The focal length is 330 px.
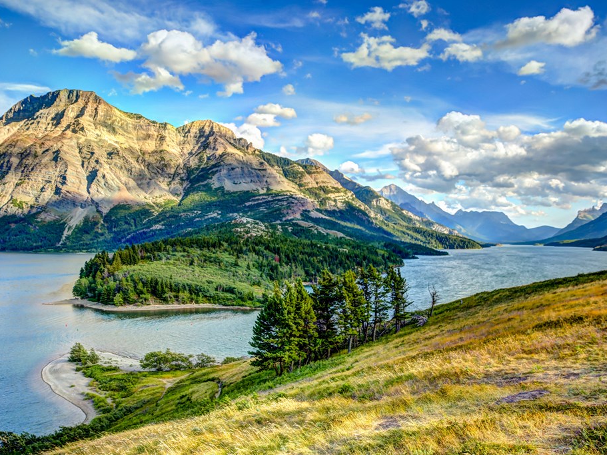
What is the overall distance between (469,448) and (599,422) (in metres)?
4.66

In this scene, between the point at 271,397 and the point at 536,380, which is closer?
the point at 536,380

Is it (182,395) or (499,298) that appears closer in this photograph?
(182,395)

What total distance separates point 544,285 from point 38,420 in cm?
10256

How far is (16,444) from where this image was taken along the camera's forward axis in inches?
1764

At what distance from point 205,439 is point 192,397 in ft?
151

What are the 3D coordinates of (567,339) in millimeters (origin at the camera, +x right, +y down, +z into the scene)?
(20560, 8820, 25330)

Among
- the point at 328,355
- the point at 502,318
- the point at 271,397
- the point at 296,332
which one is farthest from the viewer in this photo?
the point at 328,355

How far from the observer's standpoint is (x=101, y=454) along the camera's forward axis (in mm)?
16597

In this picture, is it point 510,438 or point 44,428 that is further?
point 44,428

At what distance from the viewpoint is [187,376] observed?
7630 cm

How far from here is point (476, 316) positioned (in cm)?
5667

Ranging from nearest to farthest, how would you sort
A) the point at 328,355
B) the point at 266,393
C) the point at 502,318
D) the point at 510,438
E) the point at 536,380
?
1. the point at 510,438
2. the point at 536,380
3. the point at 266,393
4. the point at 502,318
5. the point at 328,355

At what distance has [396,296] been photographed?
252ft

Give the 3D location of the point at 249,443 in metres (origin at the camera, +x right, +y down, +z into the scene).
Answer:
(-2.19, 8.87, 13.46)

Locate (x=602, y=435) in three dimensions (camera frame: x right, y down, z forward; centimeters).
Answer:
(880, 616, 955)

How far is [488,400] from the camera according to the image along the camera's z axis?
1616 cm

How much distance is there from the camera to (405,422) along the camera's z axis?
14.1m

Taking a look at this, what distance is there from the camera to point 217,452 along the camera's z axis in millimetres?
12589

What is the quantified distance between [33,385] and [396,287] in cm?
8318

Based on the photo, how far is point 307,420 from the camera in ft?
55.1

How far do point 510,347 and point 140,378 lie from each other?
80.1 m

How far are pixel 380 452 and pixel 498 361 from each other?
18.0 meters
